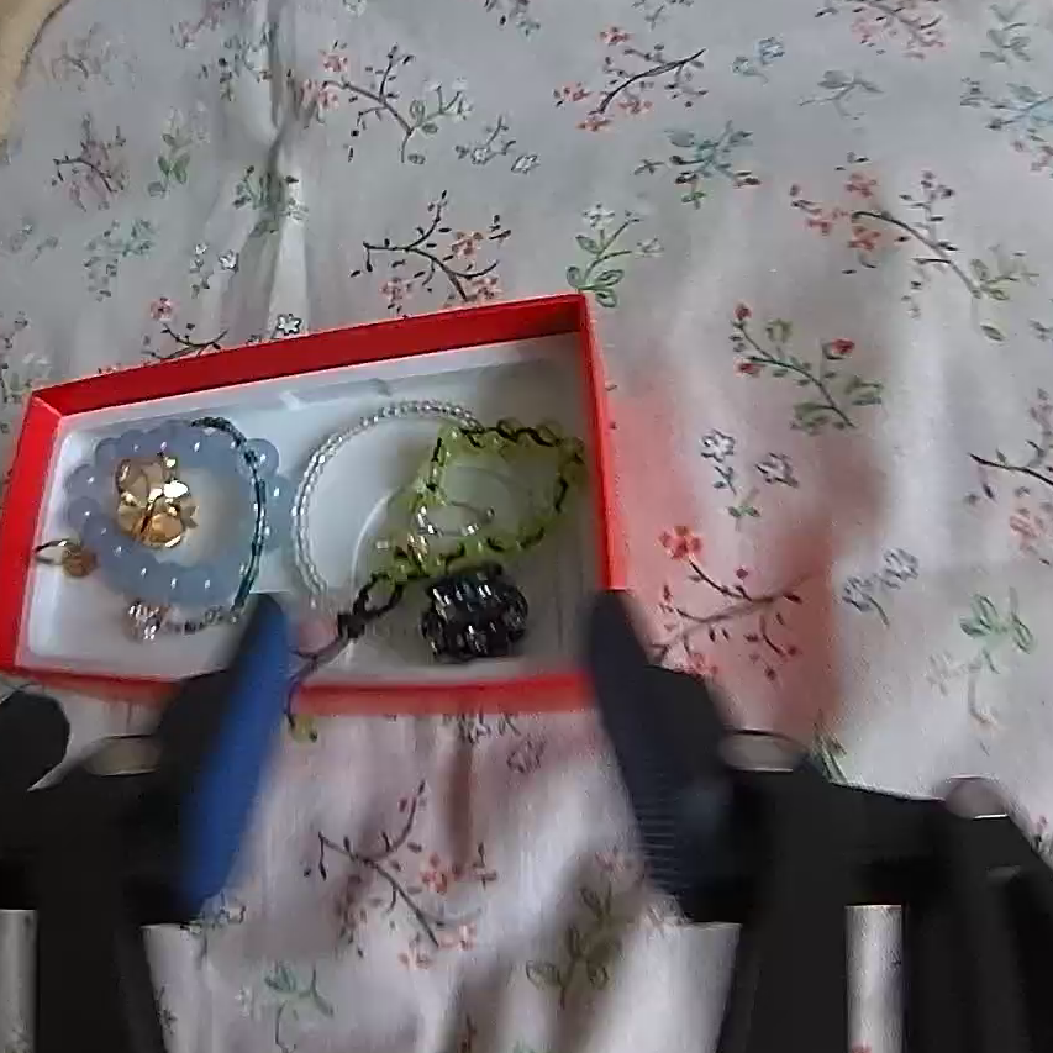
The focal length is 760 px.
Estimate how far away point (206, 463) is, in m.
0.211
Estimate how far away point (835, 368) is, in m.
0.202
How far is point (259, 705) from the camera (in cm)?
9.0
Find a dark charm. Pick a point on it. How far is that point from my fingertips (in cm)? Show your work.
Where the fingertips would meet: pixel (447, 627), depth ≈ 12.9 cm
Dark charm: pixel (475, 615), depth ≈ 16.5 cm
Ahead = object depth − fingertip depth = 16.5 − 12.9 = 3.6 cm
Right of the fingertips ≈ 0.7 cm
Down from the fingertips ≈ 0.7 cm
Distance = √(ahead² + right² + down²) = √(3.6² + 0.7² + 0.7²) = 3.7 cm
